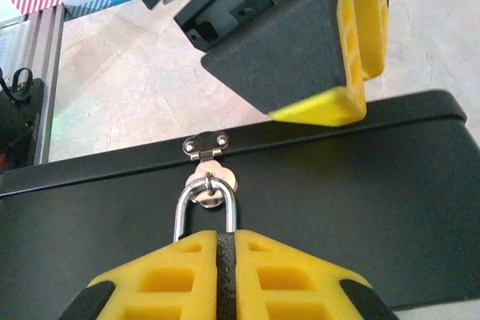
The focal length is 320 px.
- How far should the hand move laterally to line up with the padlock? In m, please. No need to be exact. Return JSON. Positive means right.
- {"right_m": -0.02}
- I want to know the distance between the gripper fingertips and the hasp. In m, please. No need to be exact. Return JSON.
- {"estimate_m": 0.06}
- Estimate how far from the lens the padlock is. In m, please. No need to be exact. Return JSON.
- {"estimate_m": 0.13}
